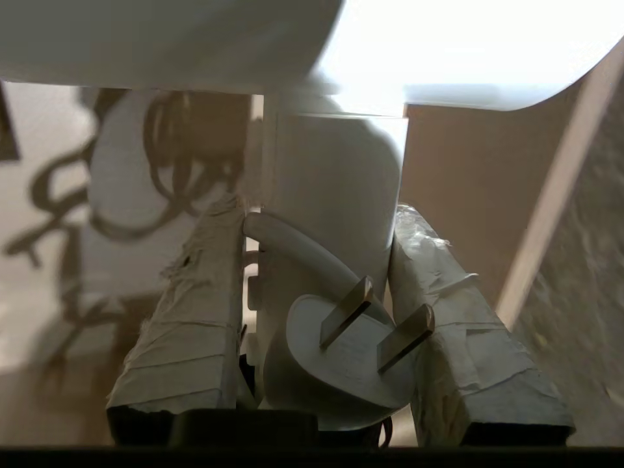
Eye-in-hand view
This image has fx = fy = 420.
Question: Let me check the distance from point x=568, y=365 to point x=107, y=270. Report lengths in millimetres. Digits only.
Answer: 347

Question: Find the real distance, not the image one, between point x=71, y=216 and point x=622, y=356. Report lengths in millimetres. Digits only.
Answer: 368

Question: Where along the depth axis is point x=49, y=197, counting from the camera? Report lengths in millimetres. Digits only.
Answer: 214

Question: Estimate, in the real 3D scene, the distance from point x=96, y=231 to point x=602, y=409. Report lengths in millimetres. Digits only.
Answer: 372

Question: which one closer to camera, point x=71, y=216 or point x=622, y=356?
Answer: point x=71, y=216

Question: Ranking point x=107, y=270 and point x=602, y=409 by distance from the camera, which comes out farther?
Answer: point x=602, y=409

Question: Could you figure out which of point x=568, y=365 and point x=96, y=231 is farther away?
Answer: point x=568, y=365

